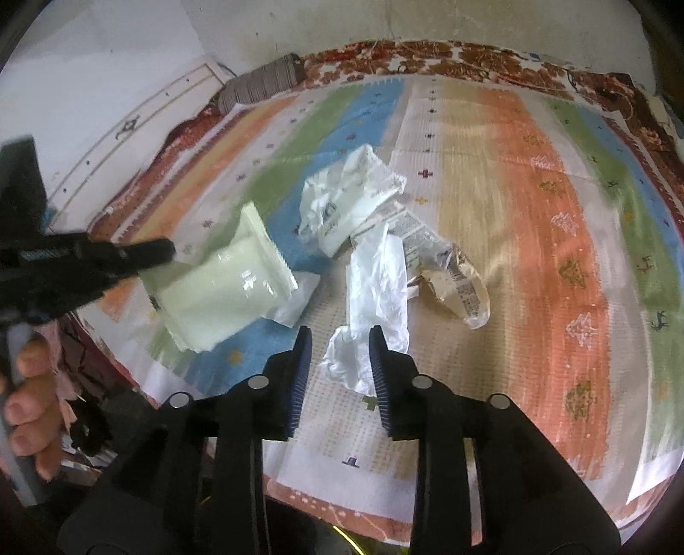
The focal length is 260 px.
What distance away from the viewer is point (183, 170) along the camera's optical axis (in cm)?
62.1

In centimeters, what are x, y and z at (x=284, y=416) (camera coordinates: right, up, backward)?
(-1.6, -4.3, -6.7)

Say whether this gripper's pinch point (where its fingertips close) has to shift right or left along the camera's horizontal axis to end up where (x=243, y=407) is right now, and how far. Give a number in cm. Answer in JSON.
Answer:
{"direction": "left", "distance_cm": 3.0}

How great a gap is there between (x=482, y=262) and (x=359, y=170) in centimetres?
15.7

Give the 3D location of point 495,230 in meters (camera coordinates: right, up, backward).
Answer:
(0.174, 0.044, -0.254)

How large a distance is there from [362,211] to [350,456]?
22.2 centimetres

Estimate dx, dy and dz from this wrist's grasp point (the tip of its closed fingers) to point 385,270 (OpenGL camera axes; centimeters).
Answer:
(3.5, 3.6, -7.5)

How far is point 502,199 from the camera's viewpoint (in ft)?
0.900

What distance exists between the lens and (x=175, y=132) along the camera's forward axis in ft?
2.694

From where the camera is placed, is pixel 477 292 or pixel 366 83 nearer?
pixel 477 292

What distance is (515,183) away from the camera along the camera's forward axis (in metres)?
0.282

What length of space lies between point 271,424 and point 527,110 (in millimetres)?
679

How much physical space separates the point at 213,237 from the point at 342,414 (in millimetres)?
316

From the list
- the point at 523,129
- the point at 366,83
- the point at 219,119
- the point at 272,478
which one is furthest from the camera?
the point at 219,119

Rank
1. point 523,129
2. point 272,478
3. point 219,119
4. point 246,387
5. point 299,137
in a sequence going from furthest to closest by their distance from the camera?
point 219,119
point 299,137
point 523,129
point 272,478
point 246,387

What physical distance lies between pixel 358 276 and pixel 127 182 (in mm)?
1029

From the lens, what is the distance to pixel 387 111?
0.477m

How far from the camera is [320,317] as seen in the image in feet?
0.805

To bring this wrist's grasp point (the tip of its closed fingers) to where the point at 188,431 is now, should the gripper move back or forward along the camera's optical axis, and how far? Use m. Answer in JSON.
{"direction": "back", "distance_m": 0.073}

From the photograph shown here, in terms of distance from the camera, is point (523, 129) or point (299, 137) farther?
point (299, 137)

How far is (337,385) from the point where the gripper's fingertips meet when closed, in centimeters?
9.3

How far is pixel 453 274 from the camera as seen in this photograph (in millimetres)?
202

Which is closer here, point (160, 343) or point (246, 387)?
point (246, 387)

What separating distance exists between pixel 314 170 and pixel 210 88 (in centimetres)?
116.1

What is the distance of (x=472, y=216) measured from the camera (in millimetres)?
272

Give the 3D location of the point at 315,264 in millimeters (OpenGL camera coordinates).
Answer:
(-26, 6, -288)

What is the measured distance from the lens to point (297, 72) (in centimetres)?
79.3
